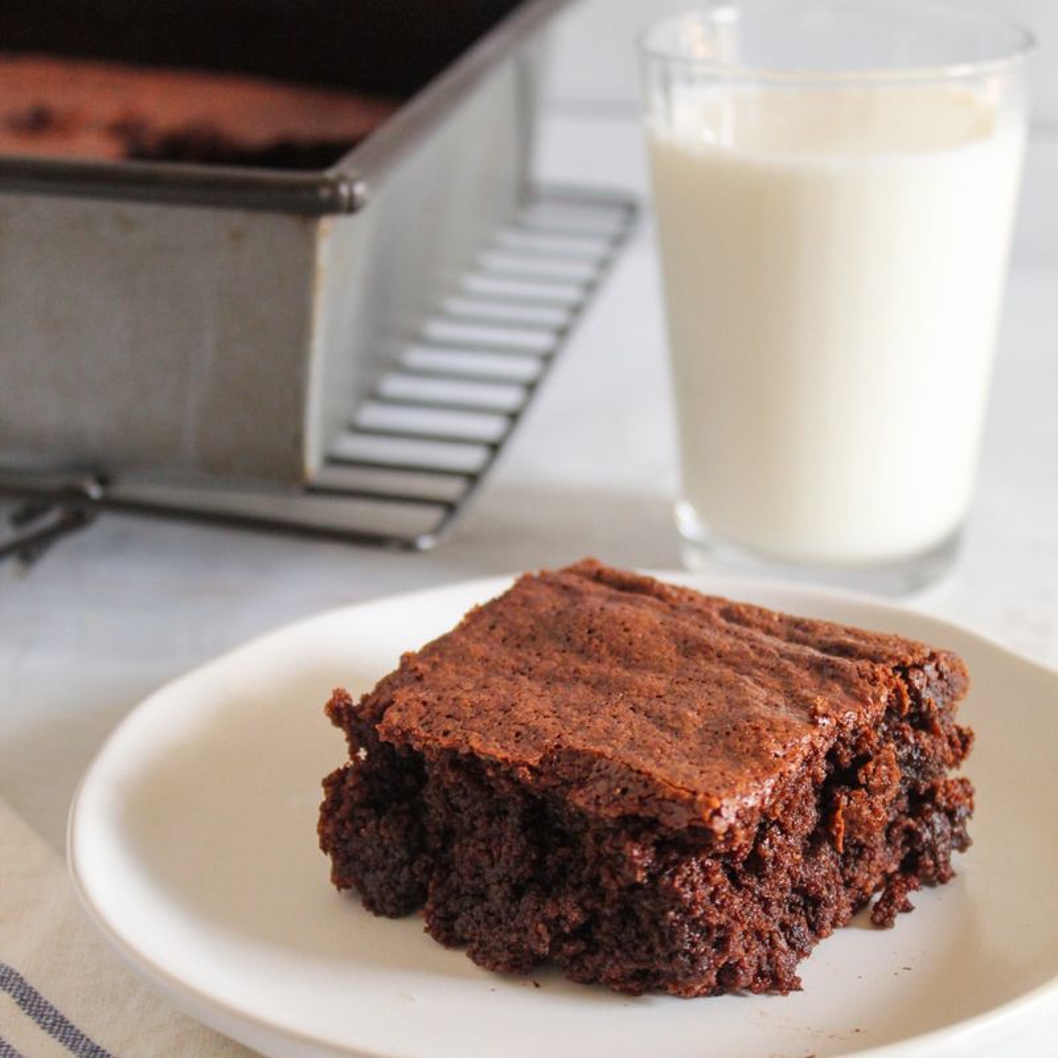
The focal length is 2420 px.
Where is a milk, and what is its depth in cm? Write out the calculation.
Location: (832, 308)
Edge pixels: (824, 562), (840, 90)
Span in pixels = √((840 − 824)² + (562 − 90)²) = 472 px
True span ≈ 8.4 cm
Distance from the camera = focal length × true span / span in pixels = 2420 × 8.4 / 472 = 43.1 cm
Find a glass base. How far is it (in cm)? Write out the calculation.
Location: (816, 574)
Edge pixels: (681, 548), (946, 574)
Span in pixels = √((946 − 681)² + (574 − 548)²) = 266 px
True span ≈ 5.1 cm
Distance from the camera = focal length × true span / span in pixels = 2420 × 5.1 / 266 = 46.4 cm
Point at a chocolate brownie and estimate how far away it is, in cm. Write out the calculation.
Location: (647, 783)
Edge pixels: (324, 788), (959, 778)
Span in pixels = √((959 − 324)² + (788 − 778)²) = 635 px
True span ≈ 9.0 cm
Distance from the camera = focal length × true span / span in pixels = 2420 × 9.0 / 635 = 34.3 cm
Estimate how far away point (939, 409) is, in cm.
44.2
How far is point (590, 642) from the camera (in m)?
0.36
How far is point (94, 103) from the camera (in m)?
0.57
